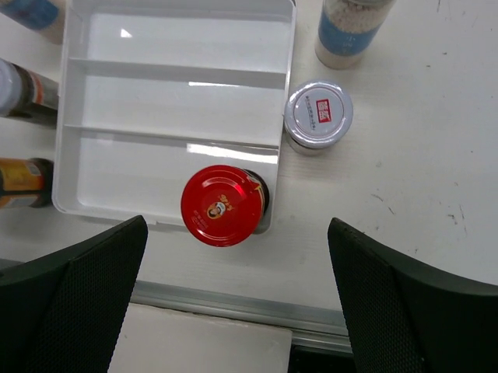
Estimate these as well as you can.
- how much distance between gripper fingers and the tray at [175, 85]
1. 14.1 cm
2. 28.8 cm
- 2. 28.8 cm
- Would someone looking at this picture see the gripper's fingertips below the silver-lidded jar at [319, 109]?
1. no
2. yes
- 2. yes
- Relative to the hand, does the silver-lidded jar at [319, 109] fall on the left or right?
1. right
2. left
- 1. right
